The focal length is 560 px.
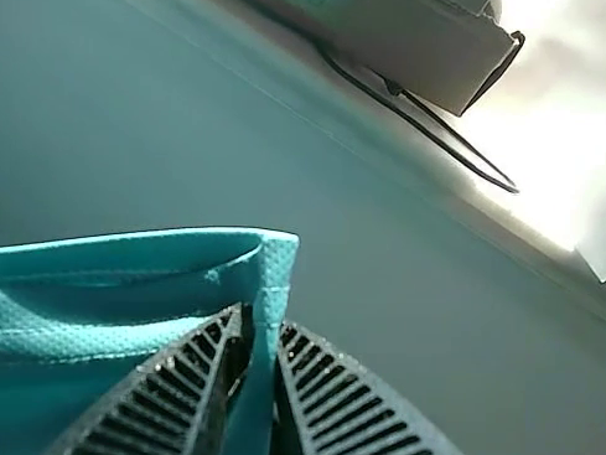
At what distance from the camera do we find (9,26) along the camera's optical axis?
34.8cm

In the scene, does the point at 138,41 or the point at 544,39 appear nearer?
the point at 138,41

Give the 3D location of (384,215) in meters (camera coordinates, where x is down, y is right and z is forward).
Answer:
(-0.008, 0.053, 0.367)

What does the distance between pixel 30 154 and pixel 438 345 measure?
32.8 centimetres

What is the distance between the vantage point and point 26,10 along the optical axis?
1.111 ft

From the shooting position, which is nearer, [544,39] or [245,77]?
[245,77]

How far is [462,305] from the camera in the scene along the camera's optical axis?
0.395m

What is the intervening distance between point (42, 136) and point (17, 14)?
0.084m

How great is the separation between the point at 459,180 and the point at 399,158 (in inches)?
1.46

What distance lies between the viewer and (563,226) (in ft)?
1.199

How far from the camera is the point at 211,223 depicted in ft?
1.319

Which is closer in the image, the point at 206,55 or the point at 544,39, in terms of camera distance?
the point at 206,55

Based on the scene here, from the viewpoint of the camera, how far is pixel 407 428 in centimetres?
9.3

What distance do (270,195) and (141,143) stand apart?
9.4cm

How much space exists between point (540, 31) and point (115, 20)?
317 mm

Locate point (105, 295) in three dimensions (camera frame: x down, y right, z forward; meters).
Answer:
(0.019, -0.056, 0.158)

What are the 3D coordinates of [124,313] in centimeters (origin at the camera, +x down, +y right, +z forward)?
(2.4, -5.1, 15.8)

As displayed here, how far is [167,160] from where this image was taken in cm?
38.0

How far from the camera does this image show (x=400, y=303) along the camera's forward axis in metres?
0.405

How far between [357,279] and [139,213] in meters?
0.166

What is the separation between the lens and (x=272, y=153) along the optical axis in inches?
14.08
